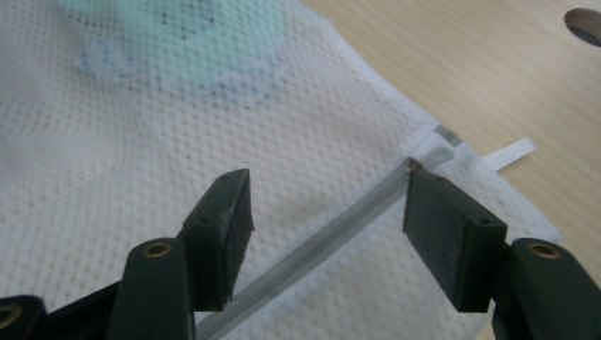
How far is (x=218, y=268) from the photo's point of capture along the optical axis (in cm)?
7.1

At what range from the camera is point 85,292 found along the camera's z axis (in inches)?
6.05

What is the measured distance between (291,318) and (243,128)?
0.381 feet

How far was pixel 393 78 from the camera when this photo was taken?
0.738 feet

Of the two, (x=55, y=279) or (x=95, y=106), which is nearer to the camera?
(x=55, y=279)

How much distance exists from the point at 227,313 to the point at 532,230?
178 millimetres

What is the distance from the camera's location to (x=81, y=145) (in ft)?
0.63

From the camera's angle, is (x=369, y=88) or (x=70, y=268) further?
(x=369, y=88)

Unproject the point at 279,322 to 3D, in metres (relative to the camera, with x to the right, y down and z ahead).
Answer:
(-0.010, 0.076, 0.152)

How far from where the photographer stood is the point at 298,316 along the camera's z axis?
0.504ft

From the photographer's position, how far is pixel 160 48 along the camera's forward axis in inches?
8.55

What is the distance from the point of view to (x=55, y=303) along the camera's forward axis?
0.496 ft

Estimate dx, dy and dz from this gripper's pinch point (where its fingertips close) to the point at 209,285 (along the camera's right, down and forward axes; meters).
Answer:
(-0.030, 0.021, -0.041)

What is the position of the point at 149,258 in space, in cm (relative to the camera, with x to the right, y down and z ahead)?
(-3.1, 1.9, 6.4)

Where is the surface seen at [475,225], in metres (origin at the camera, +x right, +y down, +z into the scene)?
(0.040, 0.013, 0.071)

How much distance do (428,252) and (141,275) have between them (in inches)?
2.96

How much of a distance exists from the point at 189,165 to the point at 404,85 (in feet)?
0.52

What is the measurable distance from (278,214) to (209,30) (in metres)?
0.14

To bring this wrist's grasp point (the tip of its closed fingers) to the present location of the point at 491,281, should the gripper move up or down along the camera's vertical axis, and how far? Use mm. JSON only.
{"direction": "down", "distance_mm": 20}

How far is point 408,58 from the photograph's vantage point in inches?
9.24

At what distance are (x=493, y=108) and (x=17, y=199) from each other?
307 mm

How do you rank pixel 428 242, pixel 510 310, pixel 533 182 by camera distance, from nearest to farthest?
pixel 510 310 → pixel 428 242 → pixel 533 182

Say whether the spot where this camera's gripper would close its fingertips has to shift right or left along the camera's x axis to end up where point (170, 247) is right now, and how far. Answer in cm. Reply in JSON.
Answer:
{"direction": "left", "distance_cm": 3.7}

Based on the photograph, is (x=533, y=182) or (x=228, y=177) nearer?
(x=228, y=177)

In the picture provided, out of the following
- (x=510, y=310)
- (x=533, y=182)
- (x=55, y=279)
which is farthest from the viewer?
(x=533, y=182)

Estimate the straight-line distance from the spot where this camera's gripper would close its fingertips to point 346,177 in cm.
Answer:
7.8

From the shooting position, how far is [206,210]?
0.254ft
